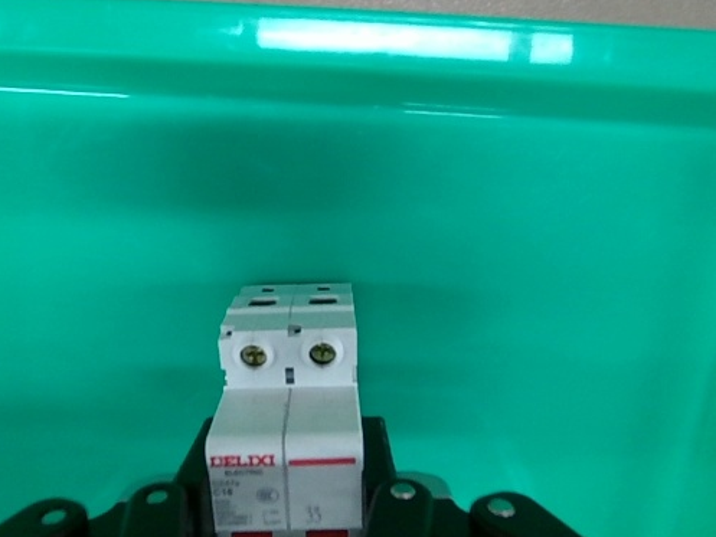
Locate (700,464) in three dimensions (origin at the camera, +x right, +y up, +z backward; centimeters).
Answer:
(11.9, -6.8, -20.2)

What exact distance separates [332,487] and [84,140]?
0.419 ft

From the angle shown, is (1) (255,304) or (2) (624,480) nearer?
(1) (255,304)

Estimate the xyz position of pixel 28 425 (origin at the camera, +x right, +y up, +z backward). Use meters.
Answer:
(-0.122, -0.058, -0.201)

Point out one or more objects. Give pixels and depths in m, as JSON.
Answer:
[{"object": "breaker", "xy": [285, 449], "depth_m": 0.130}]

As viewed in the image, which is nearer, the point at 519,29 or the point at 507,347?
the point at 519,29

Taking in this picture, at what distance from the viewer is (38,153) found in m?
0.17

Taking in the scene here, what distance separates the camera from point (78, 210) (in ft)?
0.58

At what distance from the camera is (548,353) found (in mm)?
196

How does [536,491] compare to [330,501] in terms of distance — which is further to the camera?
[536,491]

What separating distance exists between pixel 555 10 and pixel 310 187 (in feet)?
0.29

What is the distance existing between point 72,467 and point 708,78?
242mm

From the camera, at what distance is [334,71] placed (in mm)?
148

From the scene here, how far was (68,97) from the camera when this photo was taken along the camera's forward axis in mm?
166

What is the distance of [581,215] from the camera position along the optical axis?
0.594 ft

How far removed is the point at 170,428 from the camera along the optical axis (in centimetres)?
20.2

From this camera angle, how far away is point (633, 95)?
152 millimetres

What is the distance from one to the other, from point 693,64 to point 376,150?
8.7 centimetres
